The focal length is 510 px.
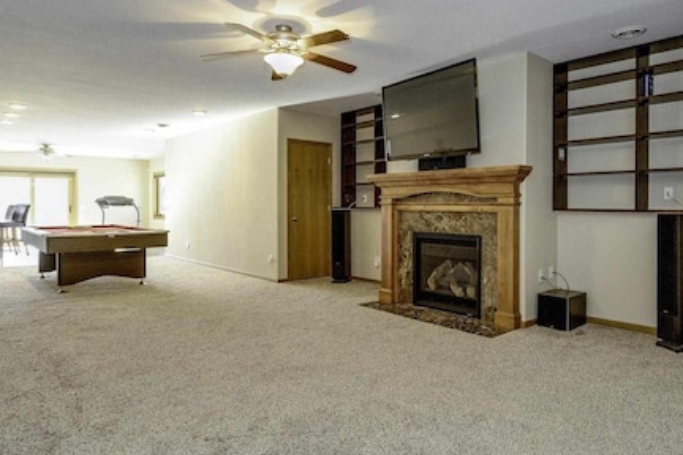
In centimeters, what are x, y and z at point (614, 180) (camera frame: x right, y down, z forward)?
(232, -40, 418)

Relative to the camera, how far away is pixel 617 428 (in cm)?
224

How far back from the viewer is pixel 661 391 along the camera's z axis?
270 cm

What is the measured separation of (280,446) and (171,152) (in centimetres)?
823

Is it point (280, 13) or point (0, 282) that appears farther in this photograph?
point (0, 282)

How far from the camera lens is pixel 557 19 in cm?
345

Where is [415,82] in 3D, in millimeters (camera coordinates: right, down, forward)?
(705, -1359, 4804)

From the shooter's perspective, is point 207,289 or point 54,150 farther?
point 54,150

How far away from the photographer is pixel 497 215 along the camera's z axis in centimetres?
435

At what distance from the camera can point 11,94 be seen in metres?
6.16

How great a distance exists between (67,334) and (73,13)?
237 cm

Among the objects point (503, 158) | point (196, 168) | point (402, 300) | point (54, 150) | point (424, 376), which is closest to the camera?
point (424, 376)

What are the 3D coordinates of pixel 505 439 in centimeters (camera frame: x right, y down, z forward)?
(72, 93, 217)

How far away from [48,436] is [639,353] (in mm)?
3534

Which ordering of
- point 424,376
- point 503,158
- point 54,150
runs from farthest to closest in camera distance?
1. point 54,150
2. point 503,158
3. point 424,376

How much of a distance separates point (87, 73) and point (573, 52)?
14.7ft

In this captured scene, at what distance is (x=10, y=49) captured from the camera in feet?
14.5

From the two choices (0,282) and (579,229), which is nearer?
(579,229)

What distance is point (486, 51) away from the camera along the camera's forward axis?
4.21 m

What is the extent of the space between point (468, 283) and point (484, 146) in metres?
1.29

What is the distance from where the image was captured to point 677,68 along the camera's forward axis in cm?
373

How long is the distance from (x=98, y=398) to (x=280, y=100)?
14.2 feet

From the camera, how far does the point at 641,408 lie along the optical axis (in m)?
2.47
